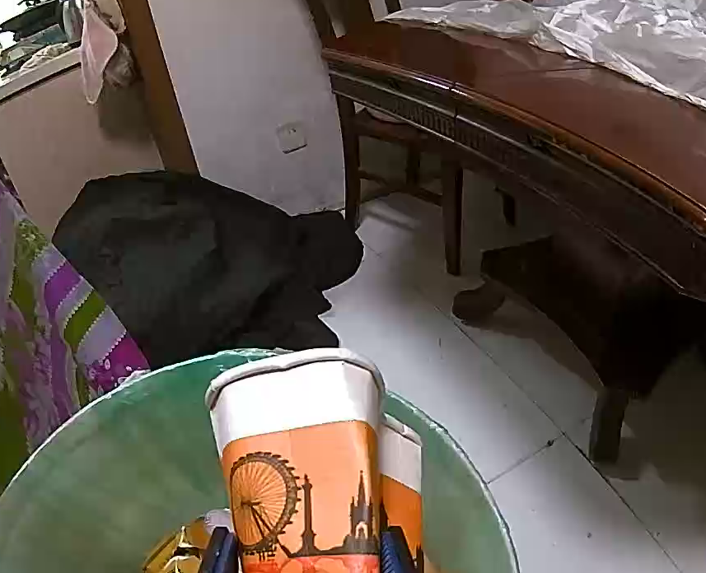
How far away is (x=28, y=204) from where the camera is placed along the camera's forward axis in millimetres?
1425

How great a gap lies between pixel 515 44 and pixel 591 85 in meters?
0.20

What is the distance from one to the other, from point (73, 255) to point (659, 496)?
1540 mm

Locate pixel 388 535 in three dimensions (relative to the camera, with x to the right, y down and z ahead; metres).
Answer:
(0.008, 0.053, 0.099)

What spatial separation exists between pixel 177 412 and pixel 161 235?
113.9cm

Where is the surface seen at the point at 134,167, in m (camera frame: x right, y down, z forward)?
(-0.717, -0.437, 1.585)

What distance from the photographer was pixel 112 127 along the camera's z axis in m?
1.47

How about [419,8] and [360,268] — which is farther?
[360,268]

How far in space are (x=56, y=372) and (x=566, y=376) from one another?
1027 mm

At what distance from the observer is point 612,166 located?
0.36 metres

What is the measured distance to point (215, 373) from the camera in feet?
0.78

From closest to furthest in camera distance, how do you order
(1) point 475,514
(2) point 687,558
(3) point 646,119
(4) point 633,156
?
1. (1) point 475,514
2. (4) point 633,156
3. (3) point 646,119
4. (2) point 687,558

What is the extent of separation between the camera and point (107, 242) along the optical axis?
1.26m

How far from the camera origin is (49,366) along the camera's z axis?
49.7 centimetres

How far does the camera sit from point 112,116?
4.750ft

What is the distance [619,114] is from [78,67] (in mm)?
1491

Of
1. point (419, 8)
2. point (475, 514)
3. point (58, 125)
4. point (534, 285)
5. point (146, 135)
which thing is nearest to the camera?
point (475, 514)

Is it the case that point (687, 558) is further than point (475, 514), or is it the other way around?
point (687, 558)

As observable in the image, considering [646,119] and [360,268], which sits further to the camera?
[360,268]

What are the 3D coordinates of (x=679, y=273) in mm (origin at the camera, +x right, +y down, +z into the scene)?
(250, -26, 333)

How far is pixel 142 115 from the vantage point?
4.895 feet

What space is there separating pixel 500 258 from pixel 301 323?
0.52m

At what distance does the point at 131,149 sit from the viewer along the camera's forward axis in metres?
1.54
